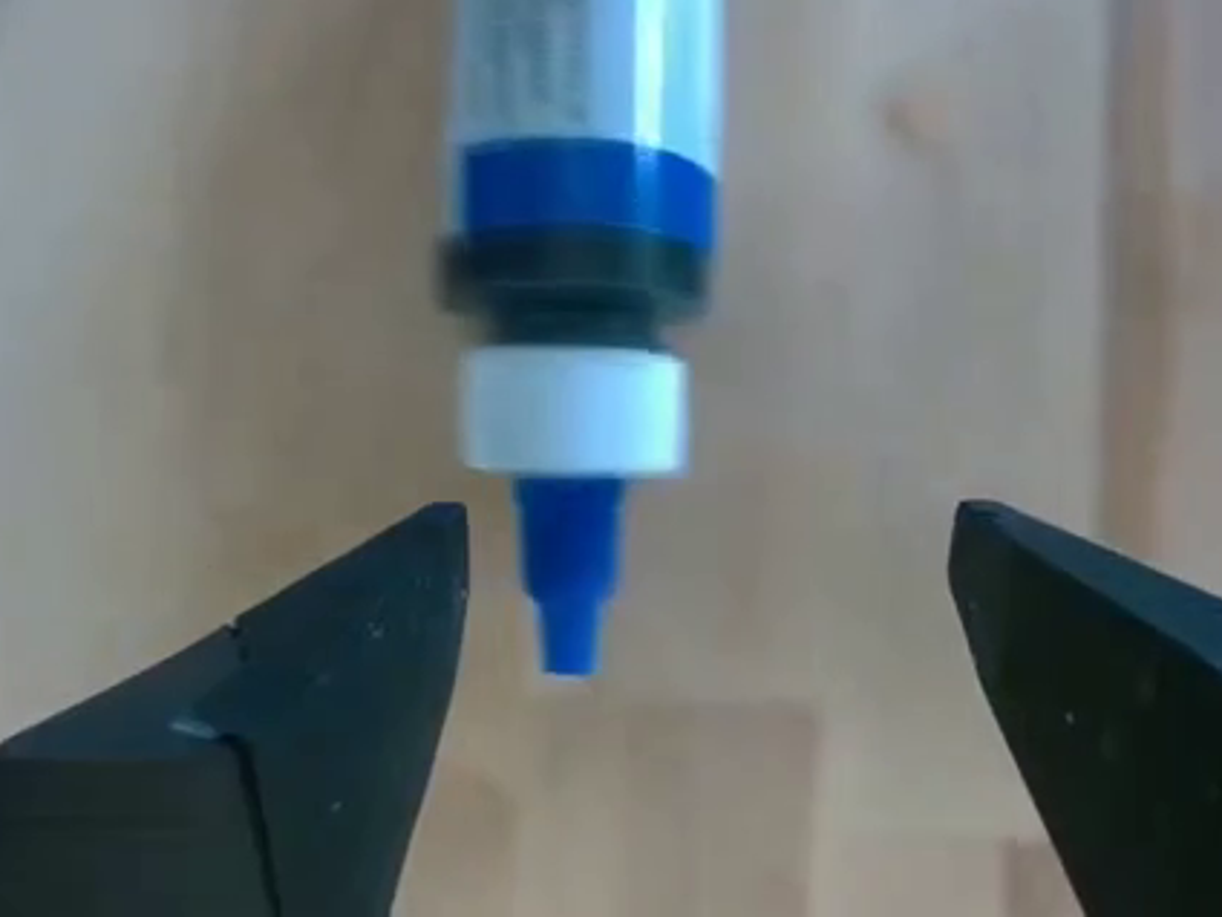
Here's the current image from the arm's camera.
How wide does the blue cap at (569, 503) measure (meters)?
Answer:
0.011
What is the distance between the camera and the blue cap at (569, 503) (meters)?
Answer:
0.108
